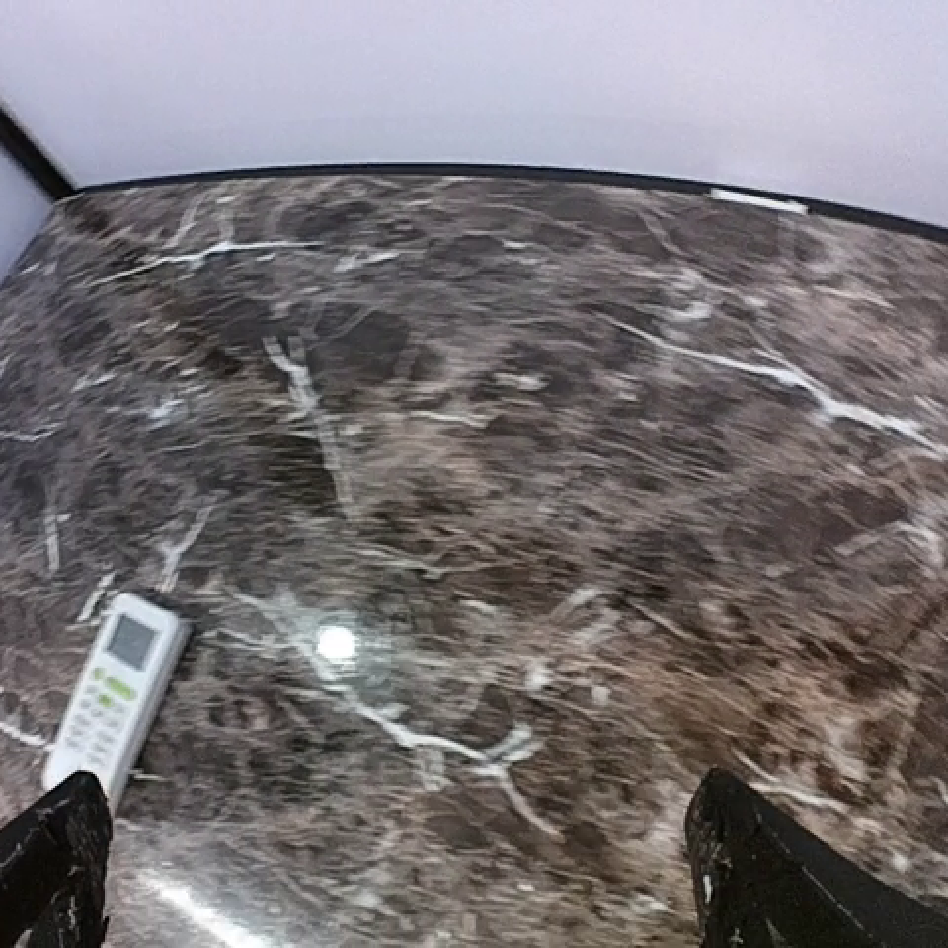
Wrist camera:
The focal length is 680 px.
The estimated depth of the white remote control from the camera is 37.1 centimetres.
The lateral correction needed for the white remote control is to the left.
